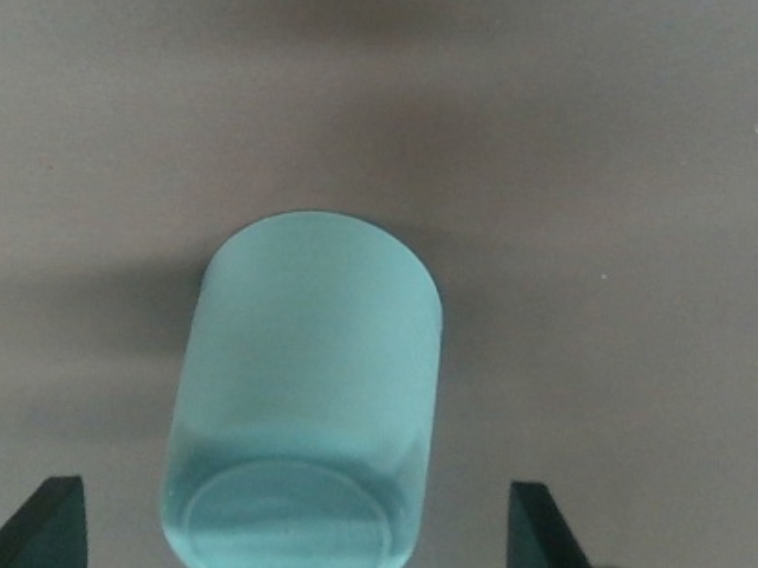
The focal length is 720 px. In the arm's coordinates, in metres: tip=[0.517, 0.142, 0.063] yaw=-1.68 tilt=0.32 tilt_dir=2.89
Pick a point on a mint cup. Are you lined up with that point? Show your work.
Mint cup: at (301, 411)
Going straight down, the gripper lands at: (304, 498)
Gap right in the image ≈ 0.001 m
Gap up in the image ≈ 0.028 m
Image right, in the arm's axes = (cos(yaw), sin(yaw)) = (cos(-1.68), sin(-1.68)) = (-0.109, -0.994)
Image up, in the arm's axes = (-sin(yaw), cos(yaw)) = (0.994, -0.109)
Move = gap right × image right + gap up × image up = 0.001 × (-0.109, -0.994) + 0.028 × (0.994, -0.109) = (0.028, -0.004) m
Target = tip + move = (0.517, 0.142) + (0.028, -0.004) = (0.545, 0.138) m
Length of the move = √(0.028² + (-0.004)²) = 0.028 m
Lined up (within 0.02 m)? 0.028 ≥ 0.02, so no
